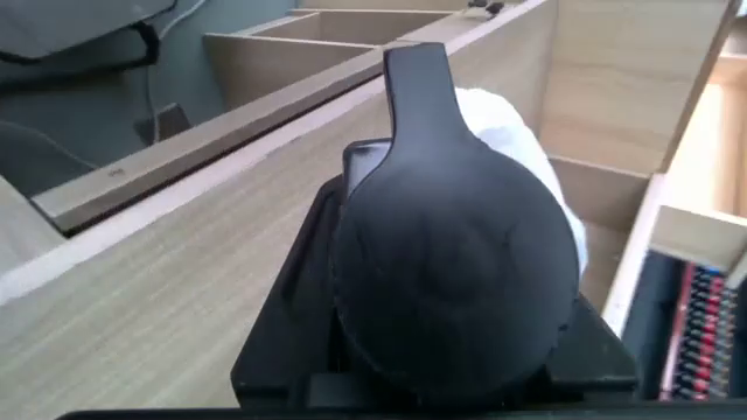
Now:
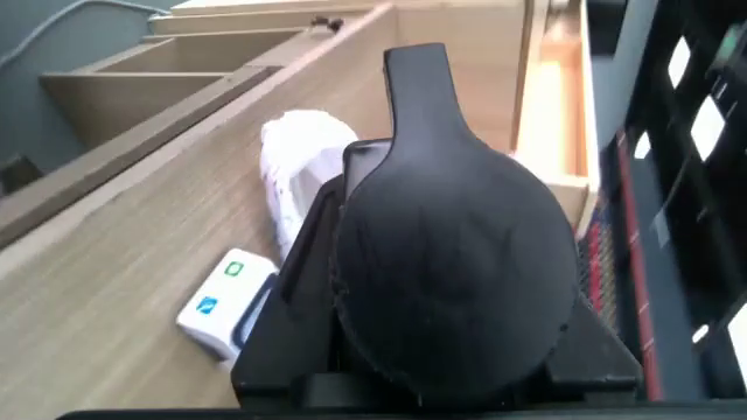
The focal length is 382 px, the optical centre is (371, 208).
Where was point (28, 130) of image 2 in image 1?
[188, 83]
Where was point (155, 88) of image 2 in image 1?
[302, 54]
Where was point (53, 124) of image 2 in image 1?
[206, 80]
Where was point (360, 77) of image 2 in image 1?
[513, 62]
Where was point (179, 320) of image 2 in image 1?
hidden
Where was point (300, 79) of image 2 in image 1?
[464, 53]
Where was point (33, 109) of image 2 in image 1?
[194, 64]
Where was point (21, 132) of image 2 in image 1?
[182, 84]
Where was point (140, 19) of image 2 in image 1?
out of view
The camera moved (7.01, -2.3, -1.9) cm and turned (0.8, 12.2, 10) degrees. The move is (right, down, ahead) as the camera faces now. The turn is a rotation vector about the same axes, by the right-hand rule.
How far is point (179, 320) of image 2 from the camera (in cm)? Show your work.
Same point in image 1: hidden, so can't triangulate
Depth: about 36.9 cm
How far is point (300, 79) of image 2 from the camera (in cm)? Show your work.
Same point in image 1: (464, 53)
Lens distortion: small
Without the rotation = (464, 53) rotated by (-0.8, -12.2, -10) degrees = (354, 56)
Disparity in x = 354 - 300 = 54 px
Pixels from centre = 354 - 371 = -17 px
Depth = (focal length * move right - pixels from centre * move ahead) / disparity = (382 * 7.01 - (-17) * (-1.9)) / 54 = (2677.82 - 32.3) / 54 = 2645.52 / 54 = 49.0 cm
